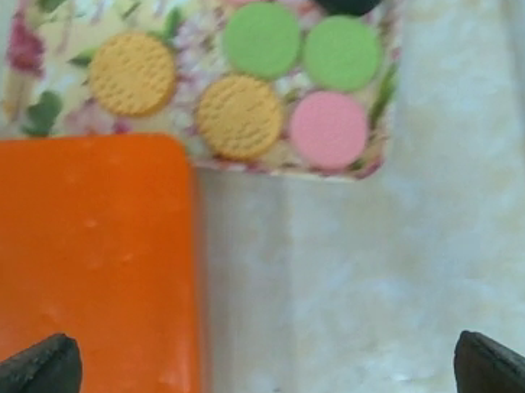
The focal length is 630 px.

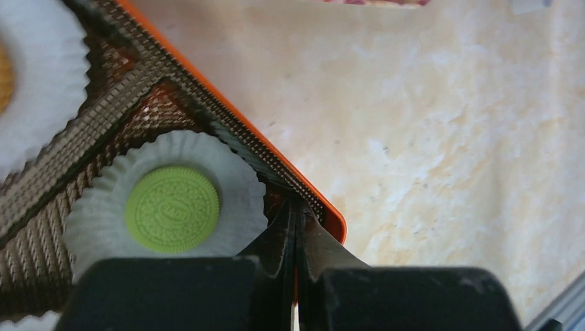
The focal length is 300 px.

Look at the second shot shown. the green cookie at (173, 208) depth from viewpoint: 13.6 cm
